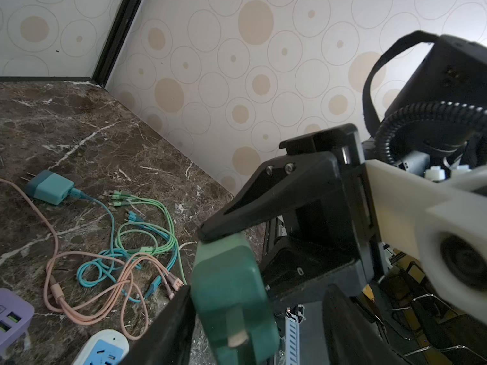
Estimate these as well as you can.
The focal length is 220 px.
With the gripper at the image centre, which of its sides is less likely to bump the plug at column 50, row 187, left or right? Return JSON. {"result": "right"}
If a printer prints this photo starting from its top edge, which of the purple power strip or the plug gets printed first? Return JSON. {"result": "the plug"}
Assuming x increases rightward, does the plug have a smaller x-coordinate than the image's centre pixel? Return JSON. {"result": "yes"}
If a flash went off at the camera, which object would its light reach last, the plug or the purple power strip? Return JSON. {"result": "the plug"}
